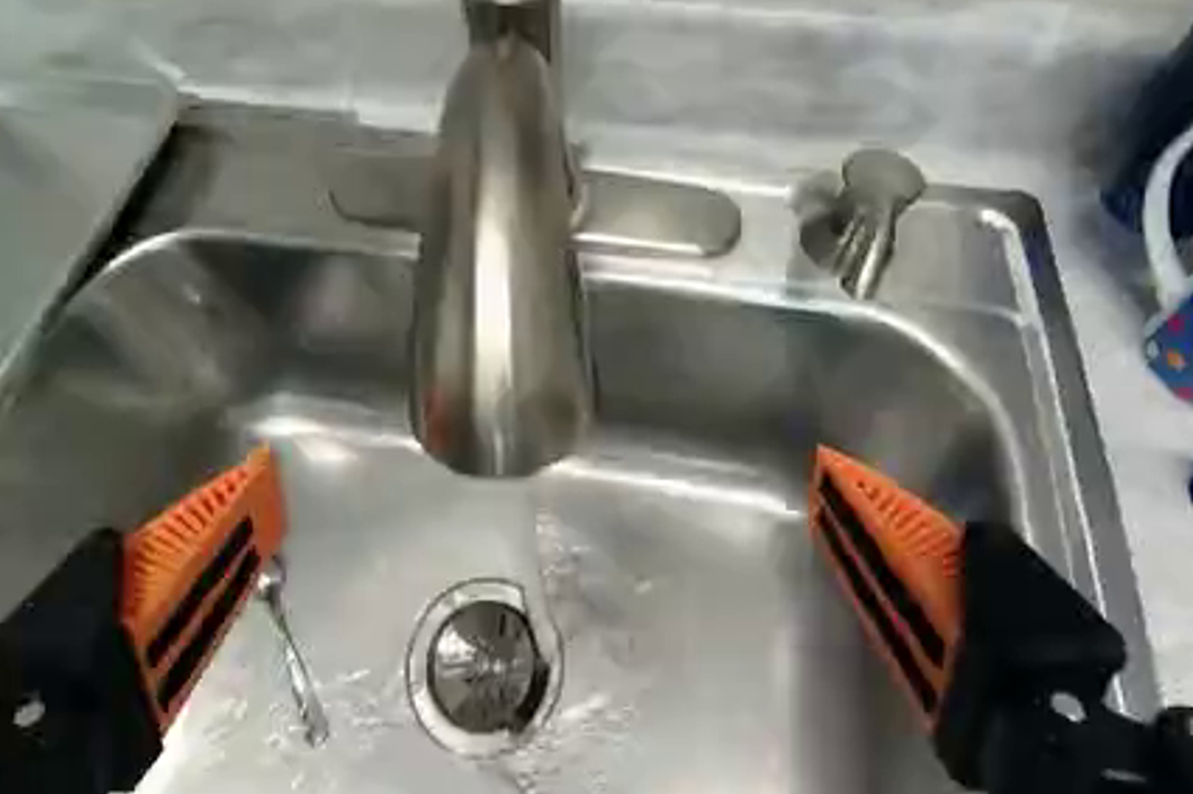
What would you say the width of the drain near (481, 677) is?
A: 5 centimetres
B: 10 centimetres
B
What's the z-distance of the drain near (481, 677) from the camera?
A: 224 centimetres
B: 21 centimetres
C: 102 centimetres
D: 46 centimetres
D
